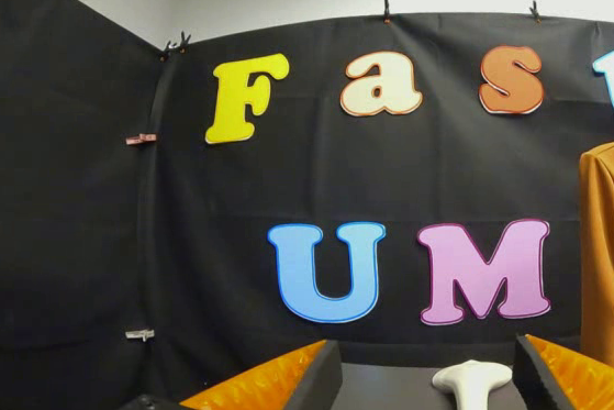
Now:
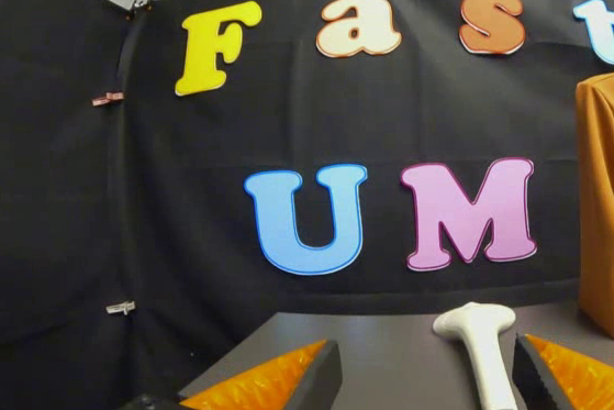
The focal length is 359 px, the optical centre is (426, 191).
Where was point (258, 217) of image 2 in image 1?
[279, 266]
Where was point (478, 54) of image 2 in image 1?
[497, 114]
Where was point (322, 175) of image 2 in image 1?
[342, 231]
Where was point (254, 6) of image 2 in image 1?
[282, 58]
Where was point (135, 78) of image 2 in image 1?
[167, 121]
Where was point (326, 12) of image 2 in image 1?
[350, 69]
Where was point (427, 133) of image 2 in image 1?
[445, 194]
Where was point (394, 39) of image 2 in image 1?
[415, 99]
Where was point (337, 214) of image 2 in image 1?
[355, 269]
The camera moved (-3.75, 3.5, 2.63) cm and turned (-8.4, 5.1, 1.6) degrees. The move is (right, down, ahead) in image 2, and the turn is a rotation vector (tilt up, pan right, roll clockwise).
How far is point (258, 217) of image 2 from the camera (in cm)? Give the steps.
In image 1: (279, 266)
Lens distortion: too large to triangulate
Estimated depth ~ 87.9 cm
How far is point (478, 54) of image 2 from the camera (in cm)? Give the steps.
In image 1: (497, 114)
Lens distortion: too large to triangulate
Estimated depth ~ 92.2 cm
